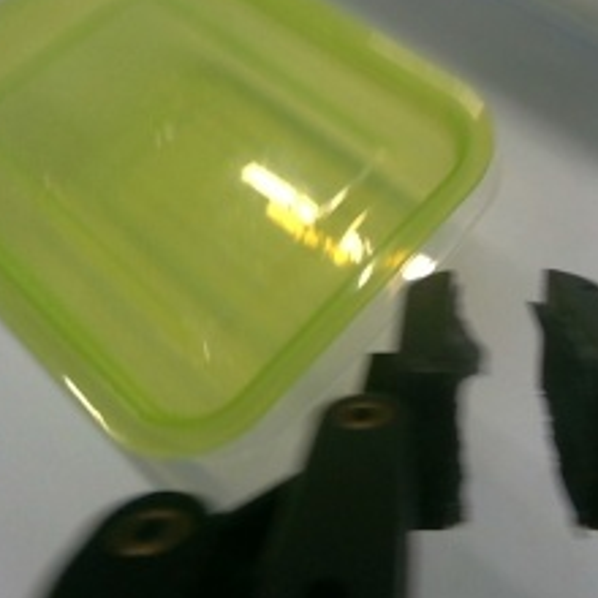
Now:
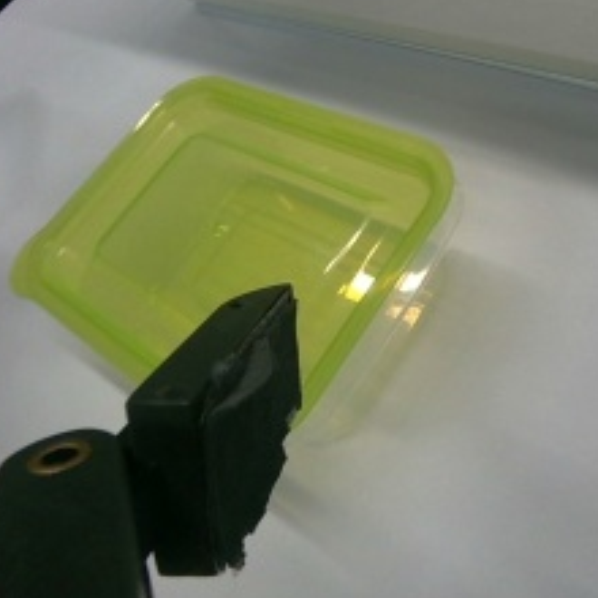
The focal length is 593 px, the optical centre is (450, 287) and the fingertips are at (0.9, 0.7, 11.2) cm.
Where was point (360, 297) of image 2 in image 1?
[350, 271]
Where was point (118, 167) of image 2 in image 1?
[23, 7]
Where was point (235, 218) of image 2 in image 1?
[178, 114]
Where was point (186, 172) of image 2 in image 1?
[123, 40]
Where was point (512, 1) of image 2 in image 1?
out of view
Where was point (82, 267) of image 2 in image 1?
out of view
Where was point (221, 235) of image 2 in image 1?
[159, 134]
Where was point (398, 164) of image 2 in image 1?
[421, 111]
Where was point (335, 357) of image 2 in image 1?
[313, 342]
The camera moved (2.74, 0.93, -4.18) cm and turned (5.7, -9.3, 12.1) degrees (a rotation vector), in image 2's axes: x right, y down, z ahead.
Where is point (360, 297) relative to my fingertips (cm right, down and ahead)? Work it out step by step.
In image 1: (350, 271)
Lens distortion: small
Without the rotation = (350, 271) rotated by (-5.7, 9.3, -12.1) degrees = (451, 341)
Parallax in x = 451 - 360 = 91 px
Pixels from centre = 451 - 450 = 1 px
Depth = (focal length * move right - pixels from centre * move ahead) / parallax = (593 * 2.74 - 1 * (-4.18)) / 91 = (1624.82 - (-4.18)) / 91 = 1629 / 91 = 17.9 cm
Right of the camera = (x - centre x) * depth / focal length = (360 - 450) * 17.9 / 593 = -2.7 cm
Down from the camera = (y - centre y) * depth / focal length = (297 - 287) * 17.9 / 593 = 0.3 cm
From the fingertips = (right, down, depth) - fingertips = (-2.7, 0.3, 17.9) - (0.9, 0.7, 11.2) = (-3.6, -0.4, 6.7) cm
Between the fingers? no
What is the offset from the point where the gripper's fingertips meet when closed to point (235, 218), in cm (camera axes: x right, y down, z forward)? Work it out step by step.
In image 1: (178, 114)
Lens distortion: small
Without the rotation = (178, 114) rotated by (-5.7, 9.3, -12.1) degrees = (269, 230)
Parallax in x = 269 - 235 = 34 px
Pixels from centre = 269 - 450 = -181 px
Depth = (focal length * move right - pixels from centre * move ahead) / parallax = (593 * 2.74 - (-181) * (-4.18)) / 34 = (1624.82 - 756.58) / 34 = 868.24 / 34 = 25.5 cm
Right of the camera = (x - centre x) * depth / focal length = (235 - 450) * 25.5 / 593 = -9.2 cm
Down from the camera = (y - centre y) * depth / focal length = (218 - 287) * 25.5 / 593 = -3.0 cm
From the fingertips = (right, down, depth) - fingertips = (-9.2, -3.0, 25.5) - (0.9, 0.7, 11.2) = (-10.1, -3.7, 14.3) cm
Between the fingers? no
